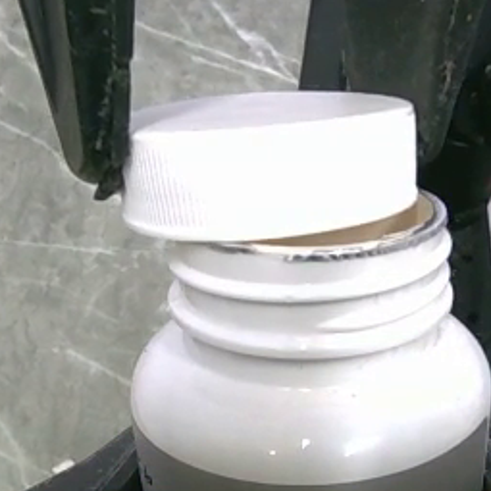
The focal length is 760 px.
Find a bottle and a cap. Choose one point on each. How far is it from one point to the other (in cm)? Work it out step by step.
Bottle: at (314, 389), depth ≈ 8.7 cm
Cap: at (293, 162), depth ≈ 8.0 cm
Gap across the image ≈ 2.5 cm
Depth gap = 8.7 − 8.0 = 0.7 cm
Straight-line distance = √(gap across the image² + depth gap²) = √(2.5² + 0.7²) = 2.6 cm
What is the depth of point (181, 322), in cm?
9.0
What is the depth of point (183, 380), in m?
0.091
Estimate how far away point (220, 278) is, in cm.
8.4
